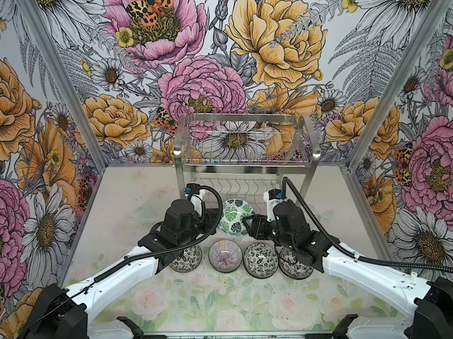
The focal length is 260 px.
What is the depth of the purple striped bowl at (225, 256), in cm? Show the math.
Opposite edges: (213, 243), (237, 268)
Actual span ≈ 11.7 cm
Span in the image = √((237 - 213)² + (268 - 243)²) = 35 px
Depth = focal length × actual span / span in the image = 260 × 11.7 / 35 = 86.9 cm
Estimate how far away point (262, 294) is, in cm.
86.1
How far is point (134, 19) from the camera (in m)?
0.807
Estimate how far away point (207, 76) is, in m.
0.946
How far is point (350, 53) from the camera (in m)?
0.895
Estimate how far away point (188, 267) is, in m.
0.901
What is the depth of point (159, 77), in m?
0.945
